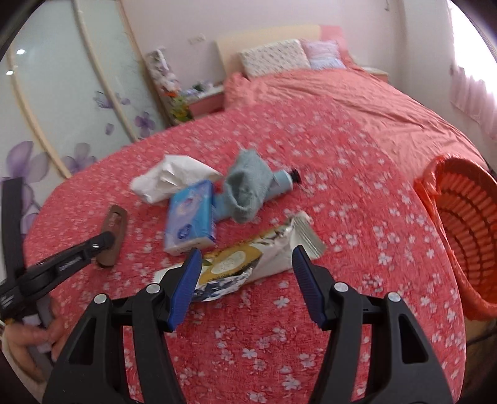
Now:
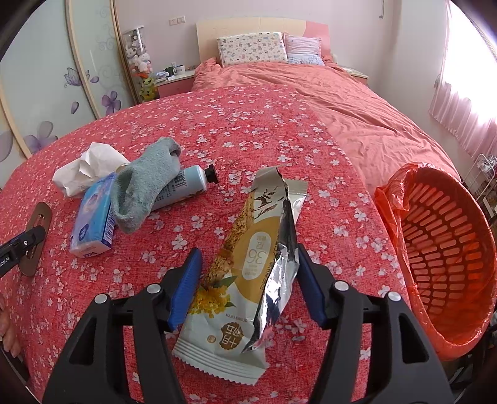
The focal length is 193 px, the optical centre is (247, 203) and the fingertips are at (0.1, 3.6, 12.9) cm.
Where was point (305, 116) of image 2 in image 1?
[349, 124]
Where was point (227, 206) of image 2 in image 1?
[311, 200]
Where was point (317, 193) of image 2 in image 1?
[373, 185]
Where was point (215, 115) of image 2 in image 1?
[274, 128]
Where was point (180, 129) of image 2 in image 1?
[248, 142]
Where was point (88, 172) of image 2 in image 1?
[174, 180]
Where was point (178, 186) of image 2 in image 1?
[271, 186]
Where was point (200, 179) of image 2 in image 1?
[289, 180]
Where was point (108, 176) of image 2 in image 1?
[200, 182]
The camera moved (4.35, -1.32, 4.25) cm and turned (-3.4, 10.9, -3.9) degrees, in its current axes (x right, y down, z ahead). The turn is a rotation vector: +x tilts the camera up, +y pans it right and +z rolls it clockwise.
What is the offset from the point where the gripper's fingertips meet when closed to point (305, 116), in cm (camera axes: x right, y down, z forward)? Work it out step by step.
In image 1: (349, 124)
Lens distortion: too large to triangulate
Depth by eye ≈ 24.3 cm
Right of the camera ≈ 8.1 cm
Down from the camera ≈ -12.2 cm
From the fingertips = (right, down, depth) − fingertips = (8.1, -12.2, 24.3) − (0.1, 3.6, 12.9) = (8.0, -15.8, 11.4) cm
Between the fingers? no
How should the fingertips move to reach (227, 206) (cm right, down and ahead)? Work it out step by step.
In image 1: (311, 200)
Lens distortion: small
Corrected for the turn = (311, 200) rotated by (3.4, -10.9, 3.9) degrees = (273, 192)
Disparity in x = 273 − 227 = 46 px
Pixels from centre = 273 − 247 = 26 px
Depth = (focal length × move right − pixels from centre × move ahead) ÷ disparity = (193 × 4.35 − 26 × 4.25) ÷ 46 = (839.55 − 110.5) ÷ 46 = 729.05 ÷ 46 = 15.8 cm
Right of the camera = (x − centre x) × depth ÷ focal length = (227 − 247) × 15.8 ÷ 193 = -1.6 cm
Down from the camera = (y − centre y) × depth ÷ focal length = (206 − 203) × 15.8 ÷ 193 = 0.2 cm
From the fingertips = (right, down, depth) − fingertips = (-1.6, 0.2, 15.8) − (0.1, 3.6, 12.9) = (-1.7, -3.4, 2.9) cm
Between the fingers? no
